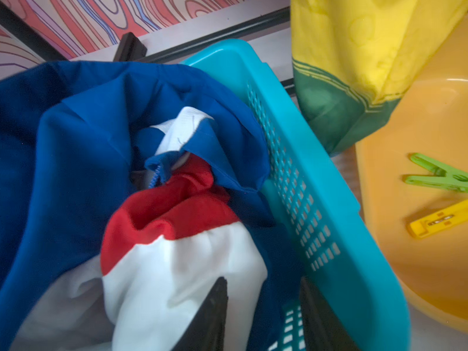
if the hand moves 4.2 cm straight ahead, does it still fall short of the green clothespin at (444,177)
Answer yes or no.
yes
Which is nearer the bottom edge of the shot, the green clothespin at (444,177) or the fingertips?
the fingertips
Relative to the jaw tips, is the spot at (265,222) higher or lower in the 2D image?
higher
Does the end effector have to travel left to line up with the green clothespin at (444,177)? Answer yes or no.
no
